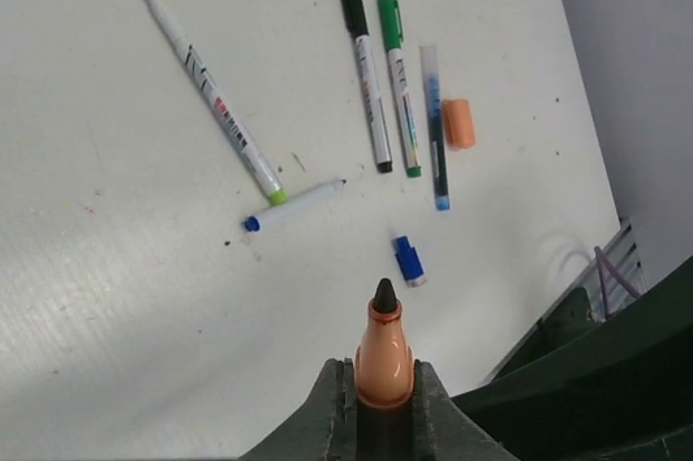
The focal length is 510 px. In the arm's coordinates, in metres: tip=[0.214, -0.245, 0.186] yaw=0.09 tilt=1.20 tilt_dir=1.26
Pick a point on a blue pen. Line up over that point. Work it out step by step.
Blue pen: pixel (429, 50)
Where the gripper would land: (163, 376)
Offset right in the picture ~ 0.197 m
Offset up in the picture ~ 0.282 m
Picture right, in the arm's axes = (cos(yaw), sin(yaw)) = (cos(0.09), sin(0.09)) = (0.996, 0.090)
Picture up, in the arm's axes = (-sin(yaw), cos(yaw)) = (-0.090, 0.996)
Move = offset right * picture right + offset up * picture up = 0.197 * (0.996, 0.090) + 0.282 * (-0.090, 0.996) = (0.171, 0.299) m
New position = tip + move = (0.214, -0.245) + (0.171, 0.299) = (0.385, 0.054) m
Length of the move = sqrt(0.171**2 + 0.299**2) = 0.344 m
Lined up already (within 0.02 m)? 0.344 >= 0.02, so no
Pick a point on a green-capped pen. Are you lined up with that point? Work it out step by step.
Green-capped pen: pixel (388, 20)
Where the gripper would land: (163, 376)
Offset right in the picture ~ 0.143 m
Offset up in the picture ~ 0.277 m
Picture right, in the arm's axes = (cos(yaw), sin(yaw)) = (cos(0.09), sin(0.09)) = (0.996, 0.090)
Picture up, in the arm's axes = (-sin(yaw), cos(yaw)) = (-0.090, 0.996)
Move = offset right * picture right + offset up * picture up = 0.143 * (0.996, 0.090) + 0.277 * (-0.090, 0.996) = (0.117, 0.289) m
New position = tip + move = (0.214, -0.245) + (0.117, 0.289) = (0.331, 0.044) m
Length of the move = sqrt(0.117**2 + 0.289**2) = 0.312 m
Lined up (within 0.02 m)? 0.312 >= 0.02, so no
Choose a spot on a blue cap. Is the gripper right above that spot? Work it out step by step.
Blue cap: pixel (405, 251)
Where the gripper would land: (163, 376)
Offset right in the picture ~ 0.170 m
Offset up in the picture ~ 0.098 m
Picture right, in the arm's axes = (cos(yaw), sin(yaw)) = (cos(0.09), sin(0.09)) = (0.996, 0.090)
Picture up, in the arm's axes = (-sin(yaw), cos(yaw)) = (-0.090, 0.996)
Move = offset right * picture right + offset up * picture up = 0.170 * (0.996, 0.090) + 0.098 * (-0.090, 0.996) = (0.161, 0.113) m
New position = tip + move = (0.214, -0.245) + (0.161, 0.113) = (0.375, -0.132) m
Length of the move = sqrt(0.161**2 + 0.113**2) = 0.197 m
Lined up (within 0.02 m)? 0.197 >= 0.02, so no
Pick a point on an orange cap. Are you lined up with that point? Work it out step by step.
Orange cap: pixel (457, 108)
Where the gripper would land: (163, 376)
Offset right in the picture ~ 0.220 m
Offset up in the picture ~ 0.232 m
Picture right, in the arm's axes = (cos(yaw), sin(yaw)) = (cos(0.09), sin(0.09)) = (0.996, 0.090)
Picture up, in the arm's axes = (-sin(yaw), cos(yaw)) = (-0.090, 0.996)
Move = offset right * picture right + offset up * picture up = 0.220 * (0.996, 0.090) + 0.232 * (-0.090, 0.996) = (0.198, 0.251) m
New position = tip + move = (0.214, -0.245) + (0.198, 0.251) = (0.412, 0.006) m
Length of the move = sqrt(0.198**2 + 0.251**2) = 0.320 m
Lined up (within 0.02 m)? 0.320 >= 0.02, so no
